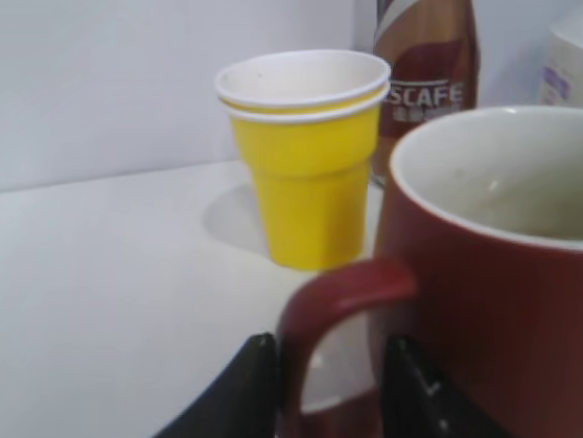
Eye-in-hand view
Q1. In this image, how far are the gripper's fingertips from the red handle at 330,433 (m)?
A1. Looks like 0.026 metres.

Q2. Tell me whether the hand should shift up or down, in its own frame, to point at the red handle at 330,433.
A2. Shift down.

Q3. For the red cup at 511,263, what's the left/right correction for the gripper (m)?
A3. 0.034 metres to the right.

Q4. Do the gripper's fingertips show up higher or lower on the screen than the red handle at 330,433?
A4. In the picture, the gripper's fingertips appear higher than the red handle at 330,433.

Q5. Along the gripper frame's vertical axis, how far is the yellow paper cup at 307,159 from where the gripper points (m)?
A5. It's 0.032 metres up in the gripper's frame.

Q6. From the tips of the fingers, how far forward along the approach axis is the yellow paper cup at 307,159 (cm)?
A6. I'd say 9.3 centimetres.

